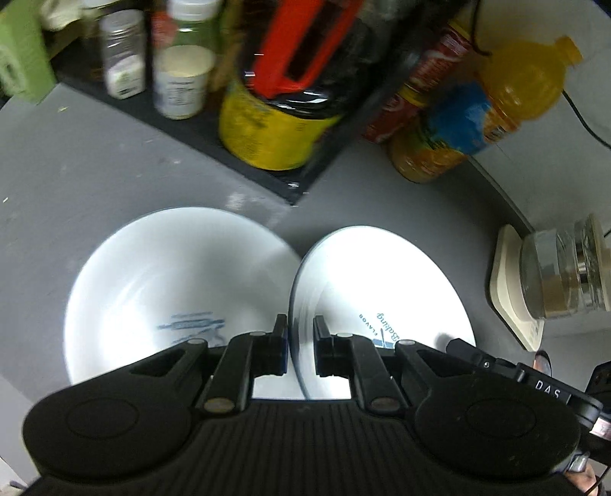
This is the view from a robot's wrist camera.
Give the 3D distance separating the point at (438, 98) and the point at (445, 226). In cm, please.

~17.5 cm

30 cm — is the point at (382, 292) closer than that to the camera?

yep

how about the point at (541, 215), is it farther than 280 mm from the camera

yep

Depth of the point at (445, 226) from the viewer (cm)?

~35.3 cm

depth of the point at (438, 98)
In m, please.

~0.251 m

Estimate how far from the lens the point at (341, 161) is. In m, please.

~0.311 m

